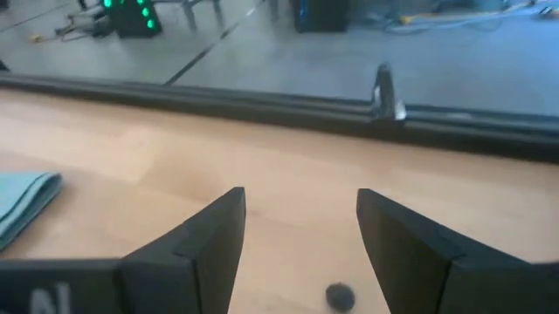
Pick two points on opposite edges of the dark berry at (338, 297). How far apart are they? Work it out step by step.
Actual size: about 1.6 cm
Edge pixels: (325, 297), (355, 297)
Apparent size = 355 - 325 = 30 px
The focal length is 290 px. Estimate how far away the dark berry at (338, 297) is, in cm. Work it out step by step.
Depth = focal length * actual size / apparent size = 290 * 1.6 / 30 = 15.5 cm
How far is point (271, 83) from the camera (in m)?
1.954
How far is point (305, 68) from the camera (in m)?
2.046
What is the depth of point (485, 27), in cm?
214.1
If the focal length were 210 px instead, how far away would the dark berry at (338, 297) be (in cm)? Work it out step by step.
Depth = focal length * actual size / apparent size = 210 * 1.6 / 30 = 11.2 cm
